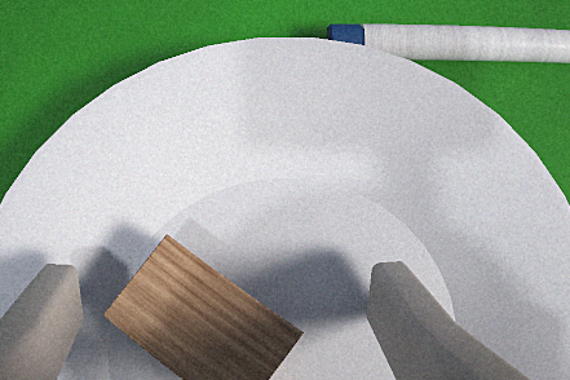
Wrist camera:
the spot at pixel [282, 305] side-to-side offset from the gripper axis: 0.015 m right.
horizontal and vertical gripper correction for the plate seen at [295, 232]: 0.019 m right and 0.009 m up.
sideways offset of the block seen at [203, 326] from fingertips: 0.005 m left.
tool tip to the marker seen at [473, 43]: 0.104 m.
